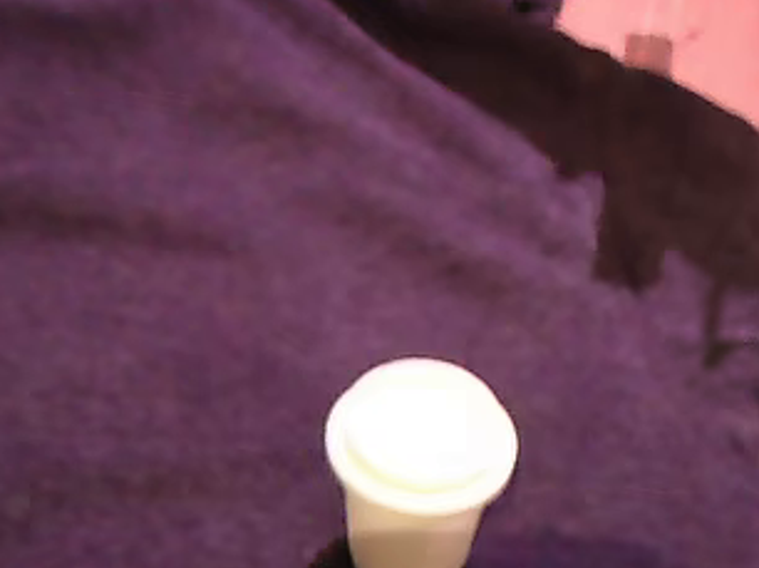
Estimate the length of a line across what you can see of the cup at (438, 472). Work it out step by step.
Real size ~ 3.4 cm
Endpoints: (344, 495), (518, 453)
Apparent size = sqrt((518 - 344)**2 + (495 - 453)**2) = 179 px
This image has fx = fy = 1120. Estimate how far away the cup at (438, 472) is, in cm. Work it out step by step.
Distance from the camera = focal length * real size / apparent size = 1120 * 3.4 / 179 = 21.3 cm
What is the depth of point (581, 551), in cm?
24.4
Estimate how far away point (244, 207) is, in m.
0.32
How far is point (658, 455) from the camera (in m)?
0.27
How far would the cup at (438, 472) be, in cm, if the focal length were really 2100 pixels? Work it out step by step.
Distance from the camera = focal length * real size / apparent size = 2100 * 3.4 / 179 = 39.9 cm
